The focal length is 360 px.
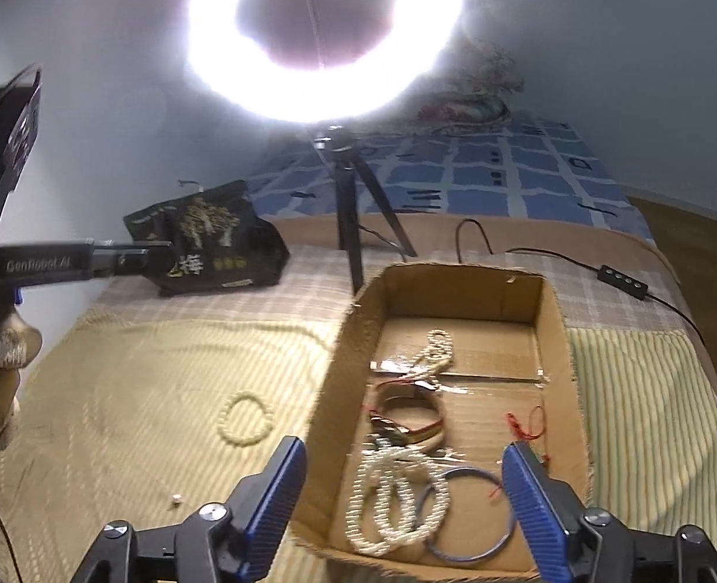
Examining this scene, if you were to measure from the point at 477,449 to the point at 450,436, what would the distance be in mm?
24

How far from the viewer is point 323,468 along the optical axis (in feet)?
0.735

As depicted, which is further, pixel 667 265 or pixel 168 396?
pixel 667 265

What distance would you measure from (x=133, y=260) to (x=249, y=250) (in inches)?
11.00

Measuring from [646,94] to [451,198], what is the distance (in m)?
1.305

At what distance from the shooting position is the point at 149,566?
55mm

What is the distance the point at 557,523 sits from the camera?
0.063m

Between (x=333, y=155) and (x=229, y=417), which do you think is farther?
(x=333, y=155)

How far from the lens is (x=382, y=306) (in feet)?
1.183

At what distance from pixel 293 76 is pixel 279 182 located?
58.7 cm

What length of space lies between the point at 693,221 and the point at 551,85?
91.5cm

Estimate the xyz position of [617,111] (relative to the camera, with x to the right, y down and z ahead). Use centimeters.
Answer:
(106.3, -84.6, 111.2)

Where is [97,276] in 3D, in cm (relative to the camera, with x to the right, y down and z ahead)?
(-13.3, -1.3, 14.7)

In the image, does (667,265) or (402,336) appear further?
(667,265)

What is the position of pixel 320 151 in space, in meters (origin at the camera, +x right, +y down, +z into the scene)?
(-0.046, -0.159, 0.383)

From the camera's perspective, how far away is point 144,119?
2.100 ft

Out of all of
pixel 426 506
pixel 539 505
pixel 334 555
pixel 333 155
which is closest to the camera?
pixel 539 505

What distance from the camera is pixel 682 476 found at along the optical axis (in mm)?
168

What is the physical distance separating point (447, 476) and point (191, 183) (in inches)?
34.67

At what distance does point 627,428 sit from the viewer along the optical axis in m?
0.219

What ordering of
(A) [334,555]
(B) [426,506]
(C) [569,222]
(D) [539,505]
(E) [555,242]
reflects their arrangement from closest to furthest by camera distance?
(D) [539,505] → (A) [334,555] → (B) [426,506] → (E) [555,242] → (C) [569,222]

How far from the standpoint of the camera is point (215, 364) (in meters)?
0.374

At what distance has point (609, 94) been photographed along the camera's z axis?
1.082m
